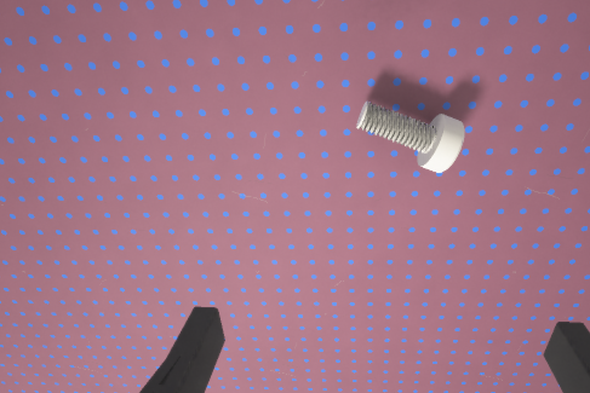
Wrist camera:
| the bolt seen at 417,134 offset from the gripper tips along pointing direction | 102 mm |
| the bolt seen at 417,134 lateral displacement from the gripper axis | right: 23 mm |
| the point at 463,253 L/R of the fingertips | right |
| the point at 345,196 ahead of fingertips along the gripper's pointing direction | 123 mm |
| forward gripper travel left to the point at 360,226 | 124 mm |
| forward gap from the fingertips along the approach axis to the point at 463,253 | 124 mm |
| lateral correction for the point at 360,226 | left: 5 mm |
